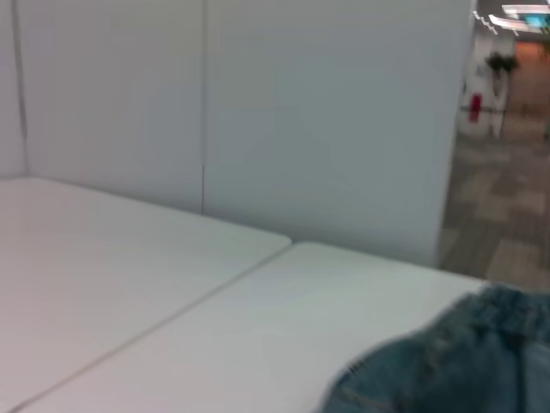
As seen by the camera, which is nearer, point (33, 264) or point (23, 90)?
point (33, 264)

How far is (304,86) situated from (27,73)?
1.845 feet

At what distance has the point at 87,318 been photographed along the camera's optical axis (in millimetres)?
524

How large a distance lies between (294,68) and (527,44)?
5.088 metres

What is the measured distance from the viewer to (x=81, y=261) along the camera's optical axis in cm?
66.2

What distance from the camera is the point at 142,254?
702 mm

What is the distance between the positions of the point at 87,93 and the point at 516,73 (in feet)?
17.135

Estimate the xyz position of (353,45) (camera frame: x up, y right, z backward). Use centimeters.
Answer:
(22.9, 11.8, -73.4)

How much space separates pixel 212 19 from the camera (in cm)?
81.7

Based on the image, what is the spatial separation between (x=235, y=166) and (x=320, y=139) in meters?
0.160

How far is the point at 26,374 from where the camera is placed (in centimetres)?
43.0

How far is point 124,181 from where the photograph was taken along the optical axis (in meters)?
0.977

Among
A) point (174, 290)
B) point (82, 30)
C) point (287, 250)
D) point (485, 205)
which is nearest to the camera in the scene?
point (174, 290)

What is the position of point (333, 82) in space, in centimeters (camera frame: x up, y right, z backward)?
(18.4, 9.3, -76.0)

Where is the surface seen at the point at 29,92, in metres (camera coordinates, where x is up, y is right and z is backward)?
(0.224, -0.460, -1.015)

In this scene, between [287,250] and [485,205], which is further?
[485,205]

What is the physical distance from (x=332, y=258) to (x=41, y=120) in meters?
0.649

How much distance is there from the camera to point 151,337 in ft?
1.629

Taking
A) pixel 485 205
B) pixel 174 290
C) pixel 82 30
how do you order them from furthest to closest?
pixel 485 205, pixel 82 30, pixel 174 290

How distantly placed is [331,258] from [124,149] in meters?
0.457

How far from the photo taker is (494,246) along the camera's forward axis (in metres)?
2.842

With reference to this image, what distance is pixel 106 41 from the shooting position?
35.91 inches
